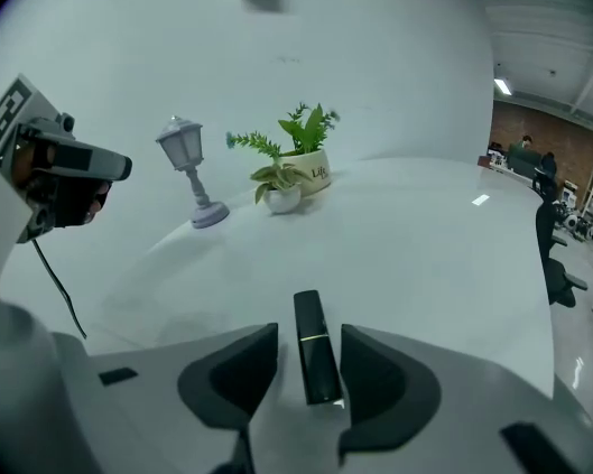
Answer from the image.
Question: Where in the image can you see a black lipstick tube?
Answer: (314, 349)

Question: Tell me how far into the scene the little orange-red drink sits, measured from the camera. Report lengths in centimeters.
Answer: not in frame

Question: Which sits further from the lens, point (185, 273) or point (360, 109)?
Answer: point (360, 109)

